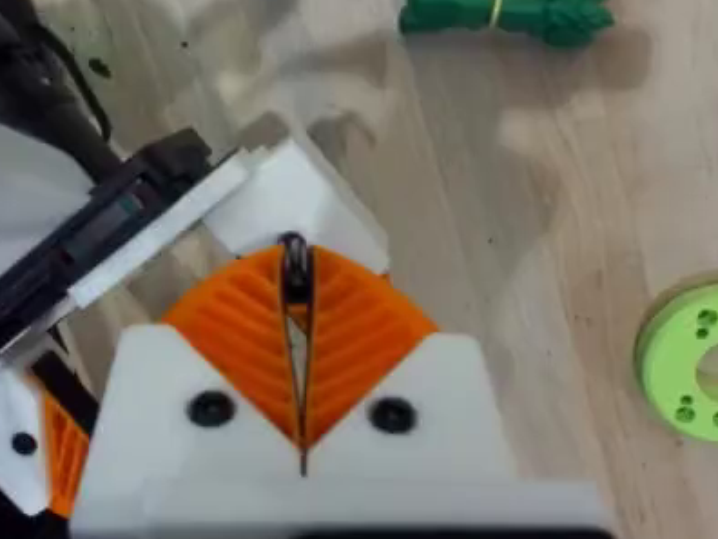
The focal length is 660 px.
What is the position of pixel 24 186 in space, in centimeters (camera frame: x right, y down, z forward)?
(-9.3, -2.3, 17.5)

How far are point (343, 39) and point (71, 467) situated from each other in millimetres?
254

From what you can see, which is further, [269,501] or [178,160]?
[178,160]

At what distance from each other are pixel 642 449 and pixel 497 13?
0.269 meters

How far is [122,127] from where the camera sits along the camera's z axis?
384mm

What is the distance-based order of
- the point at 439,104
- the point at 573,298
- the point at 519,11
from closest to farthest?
the point at 519,11, the point at 439,104, the point at 573,298

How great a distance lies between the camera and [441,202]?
1.262 feet

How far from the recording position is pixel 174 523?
0.100 metres

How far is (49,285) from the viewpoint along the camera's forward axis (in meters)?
0.207

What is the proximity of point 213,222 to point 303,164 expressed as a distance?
34mm

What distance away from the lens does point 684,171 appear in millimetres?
372

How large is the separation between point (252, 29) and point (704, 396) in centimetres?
32.0

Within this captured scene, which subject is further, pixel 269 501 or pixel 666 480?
pixel 666 480

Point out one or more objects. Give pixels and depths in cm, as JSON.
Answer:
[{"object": "dark-green vegetable", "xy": [504, 8], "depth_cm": 33.5}, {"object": "small dark screw", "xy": [294, 267], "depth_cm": 19.6}]

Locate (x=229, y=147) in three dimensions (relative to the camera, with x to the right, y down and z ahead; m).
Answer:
(-0.077, -0.072, 0.384)

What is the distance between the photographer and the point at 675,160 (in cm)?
37.1

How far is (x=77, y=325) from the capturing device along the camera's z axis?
1.399 feet

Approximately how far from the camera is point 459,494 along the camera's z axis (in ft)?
0.365
